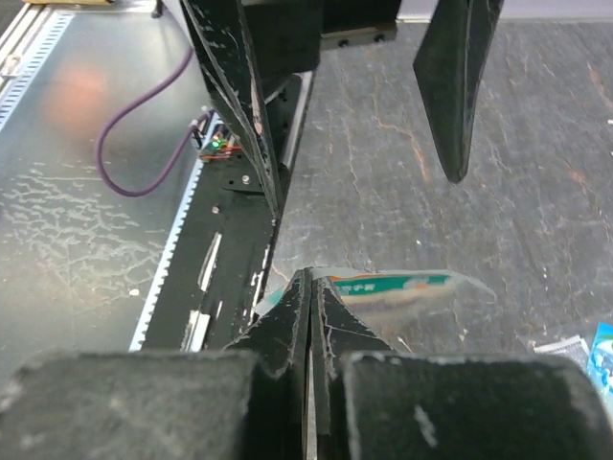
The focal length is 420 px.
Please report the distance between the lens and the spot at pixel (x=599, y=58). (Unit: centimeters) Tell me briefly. It's about 53.9 centimeters away.
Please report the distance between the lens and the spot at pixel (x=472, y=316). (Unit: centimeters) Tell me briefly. It's about 41.2 centimeters away.
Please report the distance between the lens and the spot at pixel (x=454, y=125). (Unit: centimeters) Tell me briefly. It's about 19.0 centimeters away.
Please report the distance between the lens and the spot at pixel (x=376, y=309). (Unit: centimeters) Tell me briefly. It's about 43.0 centimeters away.
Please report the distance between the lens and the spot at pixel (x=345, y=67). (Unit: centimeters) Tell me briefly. It's about 60.1 centimeters away.
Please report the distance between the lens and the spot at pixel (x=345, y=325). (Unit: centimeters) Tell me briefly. It's about 9.4 centimeters away.
